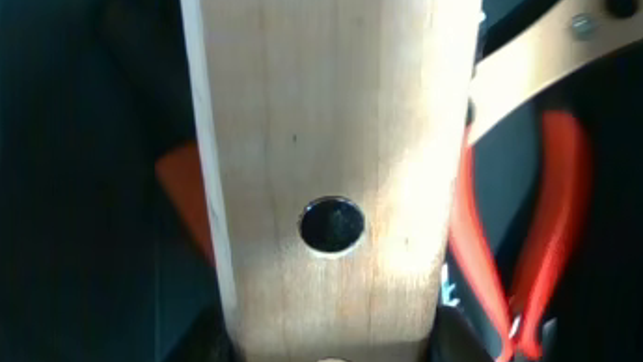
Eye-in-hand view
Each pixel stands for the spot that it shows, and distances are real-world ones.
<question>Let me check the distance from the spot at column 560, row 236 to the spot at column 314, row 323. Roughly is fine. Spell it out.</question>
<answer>thirteen centimetres</answer>
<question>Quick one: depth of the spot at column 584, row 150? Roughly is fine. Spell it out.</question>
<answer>eighteen centimetres</answer>
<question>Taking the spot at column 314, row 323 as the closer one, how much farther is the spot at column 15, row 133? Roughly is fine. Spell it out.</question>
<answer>ten centimetres</answer>
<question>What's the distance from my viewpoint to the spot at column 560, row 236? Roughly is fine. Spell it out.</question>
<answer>nineteen centimetres</answer>
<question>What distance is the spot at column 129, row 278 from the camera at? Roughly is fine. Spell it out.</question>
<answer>twenty-four centimetres</answer>
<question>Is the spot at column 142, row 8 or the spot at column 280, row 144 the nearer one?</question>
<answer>the spot at column 280, row 144</answer>
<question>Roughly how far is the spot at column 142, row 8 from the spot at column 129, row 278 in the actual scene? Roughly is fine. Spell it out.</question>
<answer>ten centimetres</answer>
